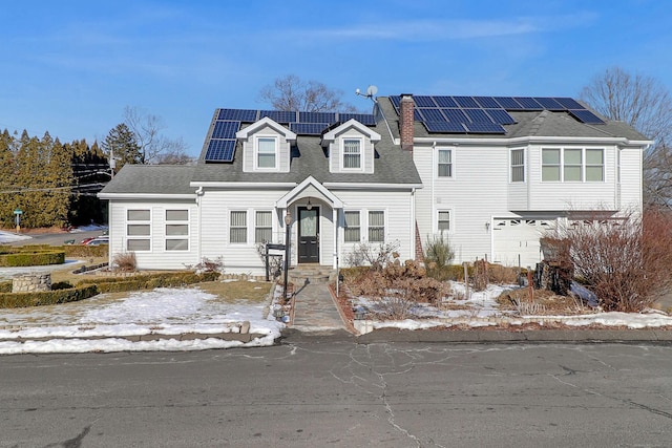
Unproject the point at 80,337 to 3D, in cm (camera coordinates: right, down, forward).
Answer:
(-496, 220, 915)

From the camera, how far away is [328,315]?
11.5 meters

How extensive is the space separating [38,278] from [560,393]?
13463 millimetres

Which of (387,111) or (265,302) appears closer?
(265,302)

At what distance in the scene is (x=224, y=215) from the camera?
18.6 m

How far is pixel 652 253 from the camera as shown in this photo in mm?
10961

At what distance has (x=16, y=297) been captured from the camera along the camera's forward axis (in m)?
12.2

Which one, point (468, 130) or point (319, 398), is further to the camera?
point (468, 130)

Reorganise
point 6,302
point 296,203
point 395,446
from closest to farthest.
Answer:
point 395,446 < point 6,302 < point 296,203

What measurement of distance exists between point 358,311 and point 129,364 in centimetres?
544

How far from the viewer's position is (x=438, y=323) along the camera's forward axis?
10195 mm

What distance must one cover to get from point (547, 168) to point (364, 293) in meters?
11.0

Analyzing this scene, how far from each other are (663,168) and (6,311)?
138 ft

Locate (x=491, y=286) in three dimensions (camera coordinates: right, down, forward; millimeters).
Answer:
(5277, 2132, 15969)

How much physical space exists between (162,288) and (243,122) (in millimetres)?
9907

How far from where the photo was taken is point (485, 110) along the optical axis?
924 inches

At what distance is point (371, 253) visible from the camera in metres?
18.9

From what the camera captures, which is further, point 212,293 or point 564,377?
point 212,293

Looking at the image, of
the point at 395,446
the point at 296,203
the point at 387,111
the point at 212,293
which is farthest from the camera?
the point at 387,111

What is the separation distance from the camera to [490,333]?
9.73m

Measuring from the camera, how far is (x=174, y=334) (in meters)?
9.45

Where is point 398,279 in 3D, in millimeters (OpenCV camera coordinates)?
(1639, 1460, 12383)

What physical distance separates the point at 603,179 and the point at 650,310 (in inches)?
409
